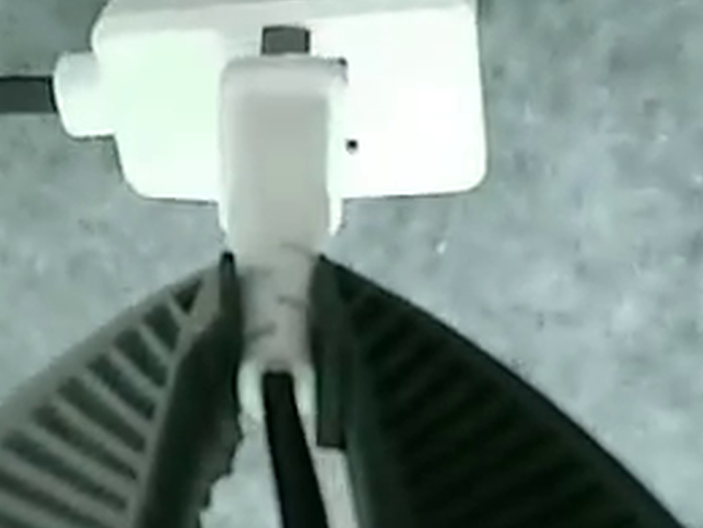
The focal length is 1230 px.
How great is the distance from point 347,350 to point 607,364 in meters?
0.076

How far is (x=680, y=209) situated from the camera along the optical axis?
0.553 ft

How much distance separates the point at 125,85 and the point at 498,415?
6.5 cm

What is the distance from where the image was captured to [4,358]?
0.182 meters

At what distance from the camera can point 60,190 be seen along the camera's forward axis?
167 millimetres

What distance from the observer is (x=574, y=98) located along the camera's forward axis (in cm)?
15.7

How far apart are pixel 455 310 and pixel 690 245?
3.4cm

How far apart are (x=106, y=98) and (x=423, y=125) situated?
38 millimetres

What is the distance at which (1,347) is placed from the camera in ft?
0.595

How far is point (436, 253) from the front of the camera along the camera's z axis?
0.564 feet

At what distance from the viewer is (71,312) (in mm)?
178

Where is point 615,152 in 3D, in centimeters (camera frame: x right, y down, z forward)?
(3.5, -1.5, 16.3)

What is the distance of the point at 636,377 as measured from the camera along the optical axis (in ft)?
0.608

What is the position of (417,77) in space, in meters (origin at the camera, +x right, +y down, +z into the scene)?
(0.008, -0.022, 0.141)

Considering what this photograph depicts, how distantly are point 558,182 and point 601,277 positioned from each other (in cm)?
1.8

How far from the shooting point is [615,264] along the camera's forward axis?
174mm

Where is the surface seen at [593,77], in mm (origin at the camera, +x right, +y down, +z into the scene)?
(31, -24, 155)
